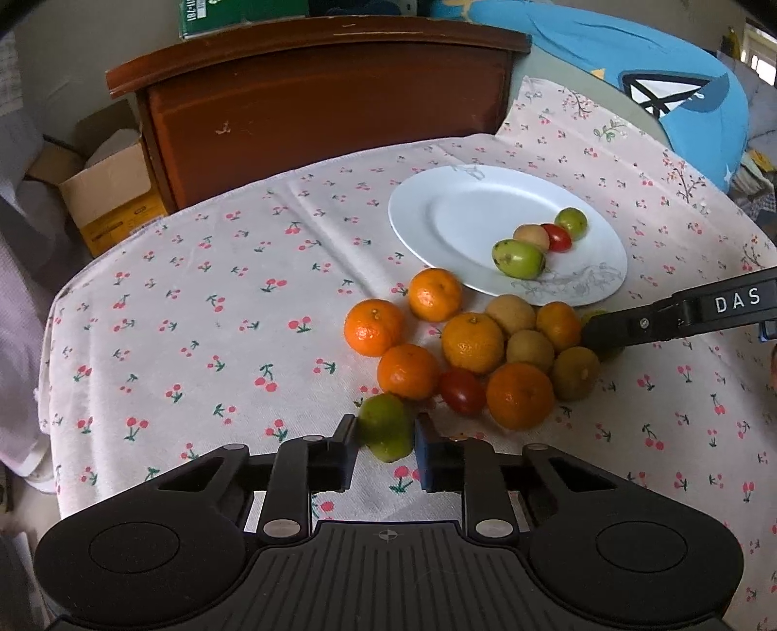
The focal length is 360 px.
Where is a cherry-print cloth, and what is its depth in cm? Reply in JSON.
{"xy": [200, 336], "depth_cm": 20.4}
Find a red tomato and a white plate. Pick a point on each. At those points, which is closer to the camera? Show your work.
Red tomato: at (462, 390), depth ~ 16.8 cm
White plate: at (449, 215), depth ~ 28.6 cm
Comparison: 16.8 < 28.6
Answer: red tomato
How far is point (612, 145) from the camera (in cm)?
32.2
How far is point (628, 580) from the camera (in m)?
0.039
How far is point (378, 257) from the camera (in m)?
0.252
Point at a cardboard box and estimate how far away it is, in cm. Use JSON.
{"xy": [111, 198], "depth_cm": 33.0}
